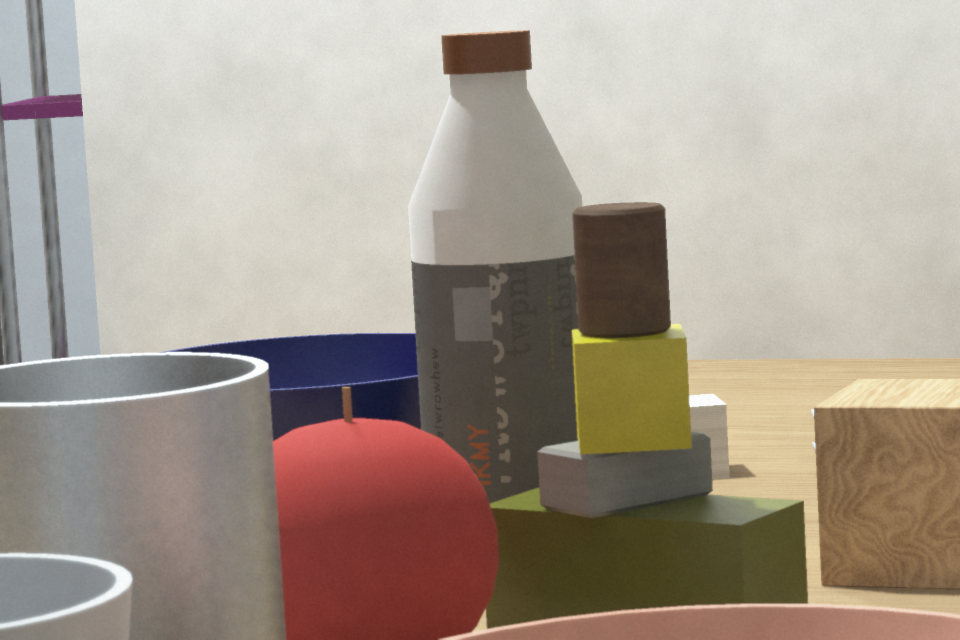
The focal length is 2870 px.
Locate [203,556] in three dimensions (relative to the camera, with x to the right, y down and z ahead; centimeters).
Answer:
(-6.7, 5.8, 70.0)

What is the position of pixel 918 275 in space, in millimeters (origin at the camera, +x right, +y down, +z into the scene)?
(222, -23, 1452)

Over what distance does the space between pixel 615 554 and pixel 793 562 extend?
0.055 meters

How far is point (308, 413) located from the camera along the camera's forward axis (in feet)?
3.333

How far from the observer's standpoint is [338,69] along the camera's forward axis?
1545mm

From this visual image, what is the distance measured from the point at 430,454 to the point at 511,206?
137 millimetres

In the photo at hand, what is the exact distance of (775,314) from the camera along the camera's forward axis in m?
1.480

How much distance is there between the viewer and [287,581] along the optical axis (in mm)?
814

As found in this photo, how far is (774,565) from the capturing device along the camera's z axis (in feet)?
2.852

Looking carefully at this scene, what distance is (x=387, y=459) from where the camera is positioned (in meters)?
0.823

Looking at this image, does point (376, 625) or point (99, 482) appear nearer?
point (99, 482)

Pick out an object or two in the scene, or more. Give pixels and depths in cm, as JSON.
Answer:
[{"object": "cube", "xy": [632, 392], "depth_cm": 87.0}, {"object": "block", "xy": [646, 557], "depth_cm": 87.2}]

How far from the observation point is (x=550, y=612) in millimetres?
894

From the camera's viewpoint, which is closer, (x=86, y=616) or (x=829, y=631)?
(x=86, y=616)

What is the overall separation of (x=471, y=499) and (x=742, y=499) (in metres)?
0.102

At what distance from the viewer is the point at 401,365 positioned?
1153 millimetres

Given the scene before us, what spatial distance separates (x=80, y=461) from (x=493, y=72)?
30.7cm

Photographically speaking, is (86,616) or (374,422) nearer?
(86,616)
